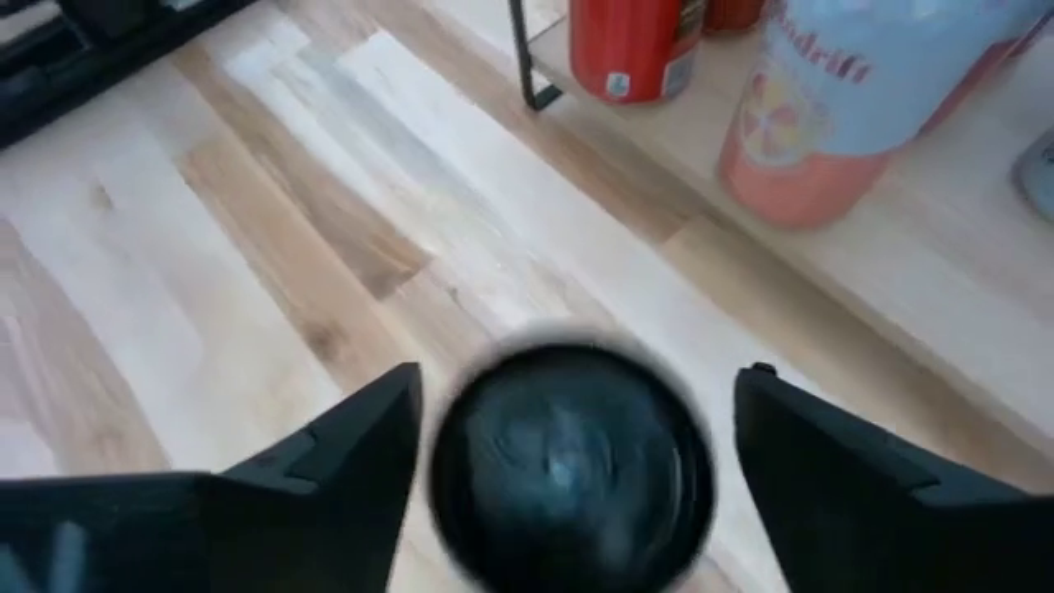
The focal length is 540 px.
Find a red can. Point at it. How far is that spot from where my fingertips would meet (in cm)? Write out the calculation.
Where the fingertips would meet: at (585, 390), depth ≈ 10.9 cm
Red can: at (634, 35), depth ≈ 23.6 cm
Ahead = object depth - fingertip depth = 23.6 - 10.9 = 12.7 cm
Right of the fingertips ≈ 3.4 cm
Down from the fingertips ≈ -13.6 cm
Distance = √(ahead² + right² + down²) = √(12.7² + 3.4² + (-13.6)²) = 18.9 cm
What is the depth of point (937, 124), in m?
0.256
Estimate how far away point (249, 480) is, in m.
0.060
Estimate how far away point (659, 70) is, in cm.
25.5
